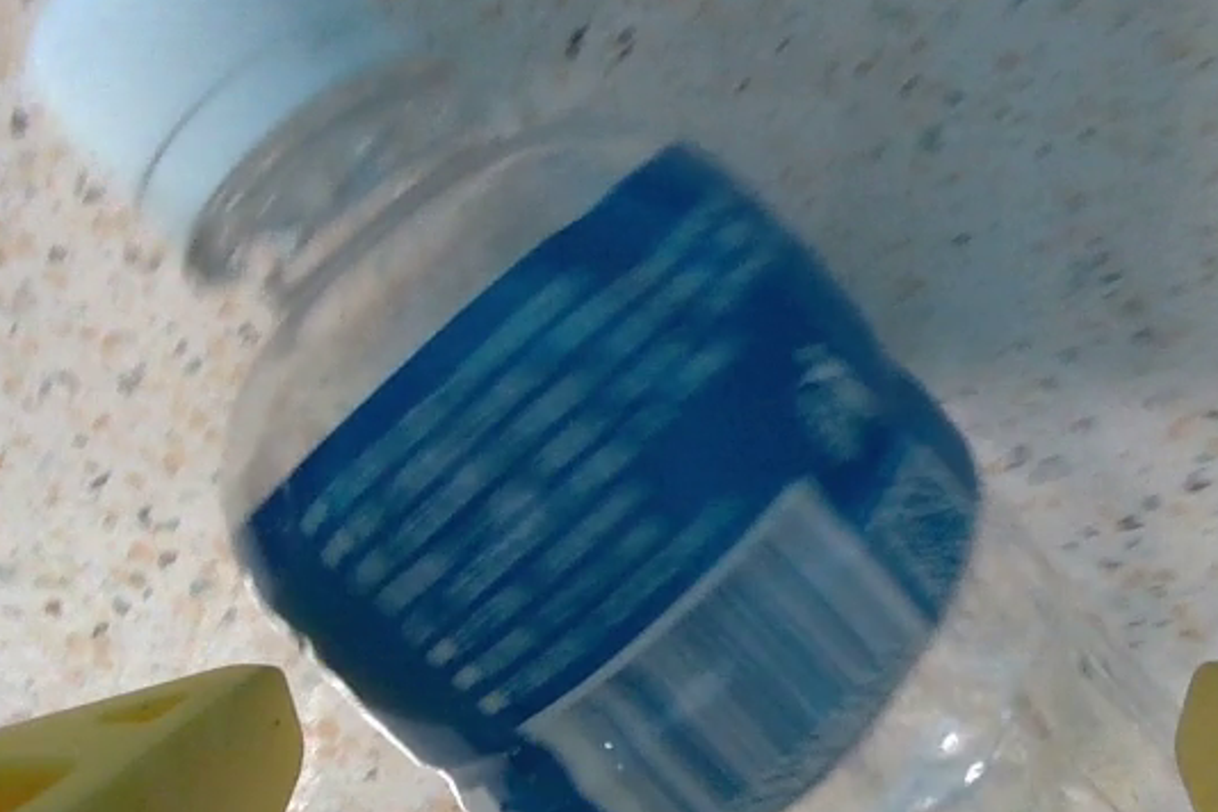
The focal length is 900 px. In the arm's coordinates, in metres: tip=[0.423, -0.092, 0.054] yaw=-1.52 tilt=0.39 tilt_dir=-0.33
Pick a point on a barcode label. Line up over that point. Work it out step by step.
Barcode label: pixel (715, 719)
Where the gripper would land: (734, 707)
Error right in the image ≈ -0.006 m
Error up in the image ≈ 0.009 m
Image right, in the arm's axes = (cos(yaw), sin(yaw)) = (cos(-1.52), sin(-1.52)) = (0.051, -0.999)
Image up, in the arm's axes = (-sin(yaw), cos(yaw)) = (0.999, 0.051)
Move = error right · image right + error up · image up = -0.006 · (0.051, -0.999) + 0.009 · (0.999, 0.051) = (0.009, 0.006) m
Goal = tip + move = (0.423, -0.092) + (0.009, 0.006) = (0.432, -0.086) m
Length of the move = √(0.009² + 0.006²) = 0.011 m
Lined up before the move (within 0.02 m)? 0.011 < 0.02, so yes
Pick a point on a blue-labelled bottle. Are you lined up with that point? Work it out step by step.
Blue-labelled bottle: pixel (589, 482)
Where the gripper would land: (734, 707)
Error right in the image ≈ -0.015 m
Error up in the image ≈ 0.029 m
Image right, in the arm's axes = (cos(yaw), sin(yaw)) = (cos(-1.52), sin(-1.52)) = (0.051, -0.999)
Image up, in the arm's axes = (-sin(yaw), cos(yaw)) = (0.999, 0.051)
Move = error right · image right + error up · image up = -0.015 · (0.051, -0.999) + 0.029 · (0.999, 0.051) = (0.028, 0.016) m
Goal = tip + move = (0.423, -0.092) + (0.028, 0.016) = (0.451, -0.076) m
Length of the move = √(0.028² + 0.016²) = 0.032 m
Lined up (within 0.02 m)? 0.032 ≥ 0.02, so no
